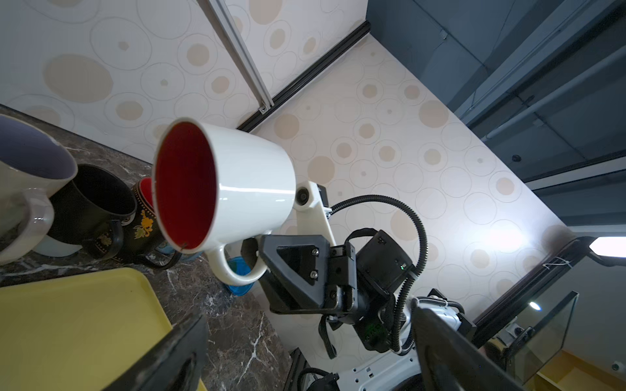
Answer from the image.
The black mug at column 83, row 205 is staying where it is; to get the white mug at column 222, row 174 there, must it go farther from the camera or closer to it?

Farther.

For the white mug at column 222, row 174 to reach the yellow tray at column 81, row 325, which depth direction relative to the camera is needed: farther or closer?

Farther.

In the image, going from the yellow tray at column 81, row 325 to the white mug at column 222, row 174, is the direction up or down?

Up.

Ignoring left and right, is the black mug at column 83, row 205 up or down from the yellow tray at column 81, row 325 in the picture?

Up.

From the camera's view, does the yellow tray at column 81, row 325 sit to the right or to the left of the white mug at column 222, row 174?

Left.

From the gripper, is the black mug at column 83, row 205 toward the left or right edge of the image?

Left.

